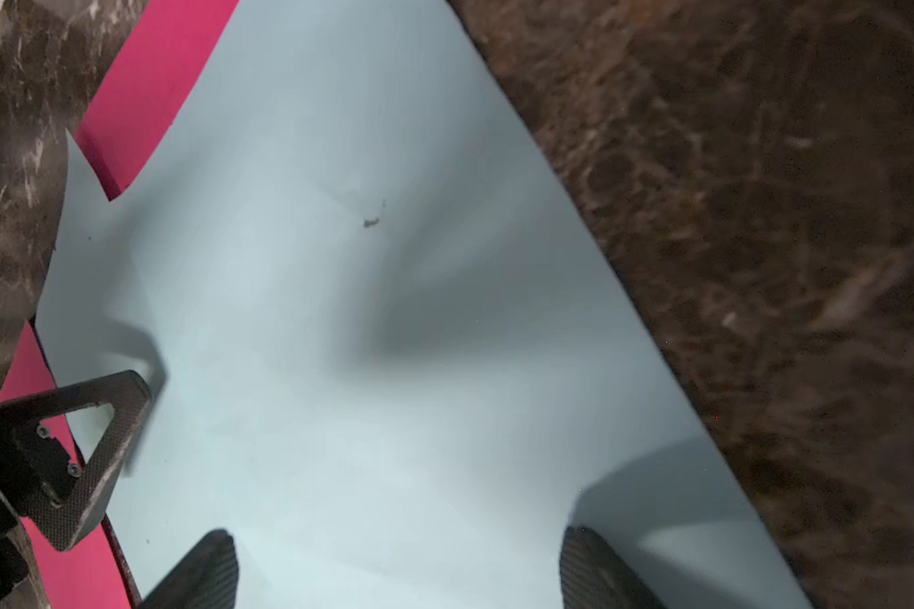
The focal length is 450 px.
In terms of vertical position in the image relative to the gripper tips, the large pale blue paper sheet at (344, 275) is further up.
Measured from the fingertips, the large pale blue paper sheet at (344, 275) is 0.06 metres away.
